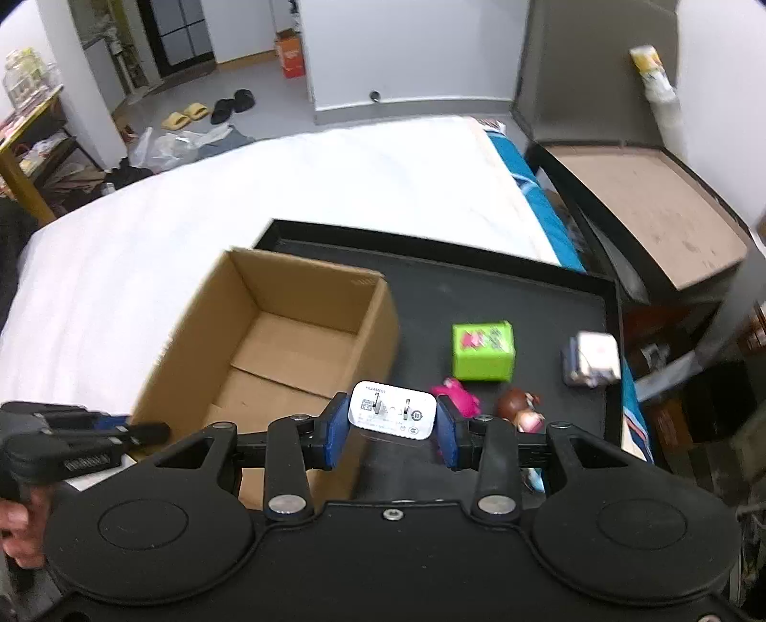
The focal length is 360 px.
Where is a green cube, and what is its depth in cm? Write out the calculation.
Pixel: (482, 350)
Endpoints: (452, 351), (515, 351)
Apparent span = 515 - 452 = 63 px
True span: about 5.5 cm
Depth = focal length * true span / apparent span = 360 * 5.5 / 63 = 31.4 cm
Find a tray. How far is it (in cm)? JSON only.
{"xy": [527, 306], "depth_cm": 37.0}
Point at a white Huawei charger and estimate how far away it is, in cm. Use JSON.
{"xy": [393, 415], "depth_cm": 12.9}
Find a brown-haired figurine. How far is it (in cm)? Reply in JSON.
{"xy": [520, 409], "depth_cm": 28.8}
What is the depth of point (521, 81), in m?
1.304
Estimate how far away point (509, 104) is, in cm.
143.3
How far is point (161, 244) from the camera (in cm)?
45.5
